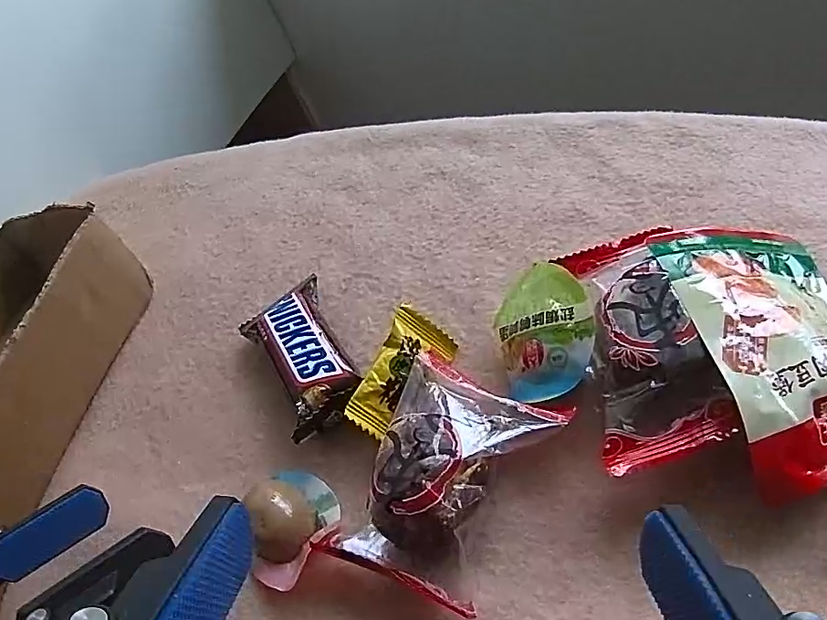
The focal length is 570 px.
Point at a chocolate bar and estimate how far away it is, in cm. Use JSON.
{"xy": [303, 360], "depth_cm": 20.3}
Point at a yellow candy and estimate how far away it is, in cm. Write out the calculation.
Location: (399, 373)
Endpoints: (370, 436), (431, 320)
Size in pixels = √((431 - 370)² + (436 - 320)²) = 131 px
True size ≈ 4.8 cm
Distance from the camera = focal length · true size / size in pixels = 570 · 4.8 / 131 = 20.9 cm
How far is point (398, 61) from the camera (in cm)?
70.5
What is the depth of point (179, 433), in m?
0.225
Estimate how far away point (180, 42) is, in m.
0.531
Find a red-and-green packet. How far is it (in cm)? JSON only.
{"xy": [778, 355], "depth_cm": 14.5}
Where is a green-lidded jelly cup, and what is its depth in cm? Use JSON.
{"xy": [545, 337], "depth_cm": 17.8}
